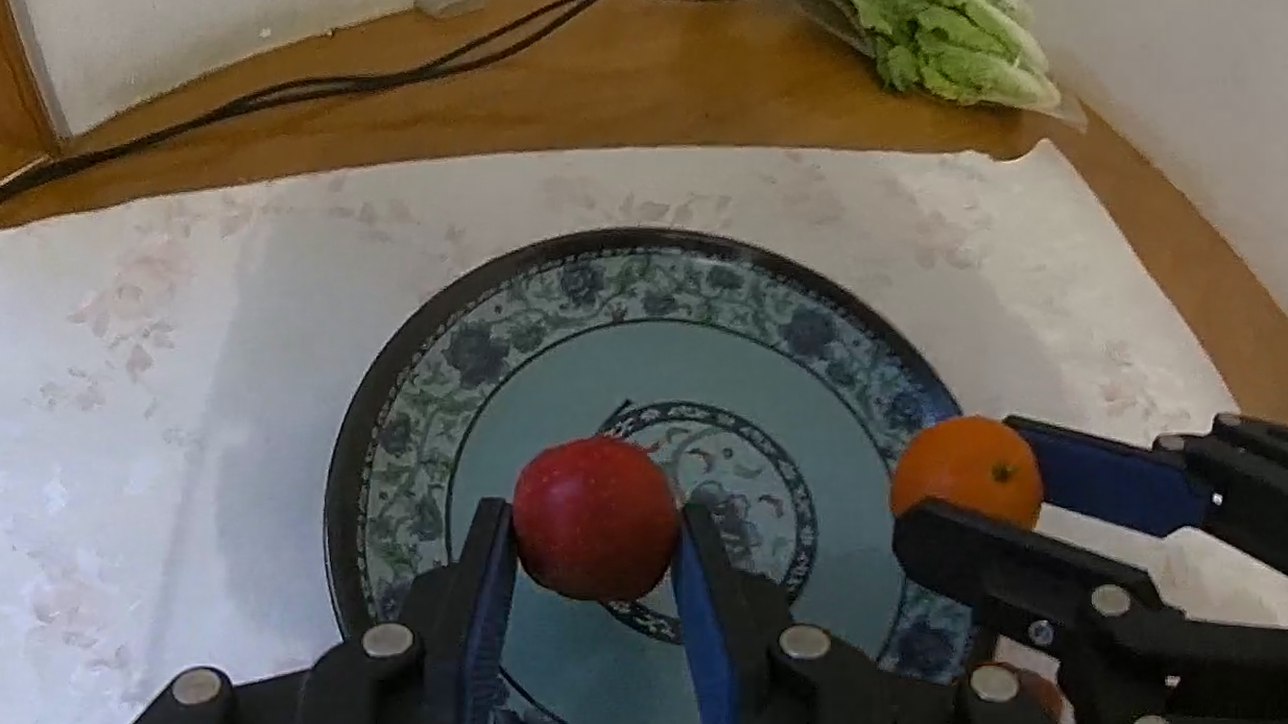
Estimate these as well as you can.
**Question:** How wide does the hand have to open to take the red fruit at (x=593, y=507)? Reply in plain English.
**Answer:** That'd be about 29 millimeters.

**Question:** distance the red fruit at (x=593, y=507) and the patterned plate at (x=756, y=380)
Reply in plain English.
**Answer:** I get 96 millimeters.

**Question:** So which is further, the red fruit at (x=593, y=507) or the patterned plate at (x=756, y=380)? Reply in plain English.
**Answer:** the patterned plate

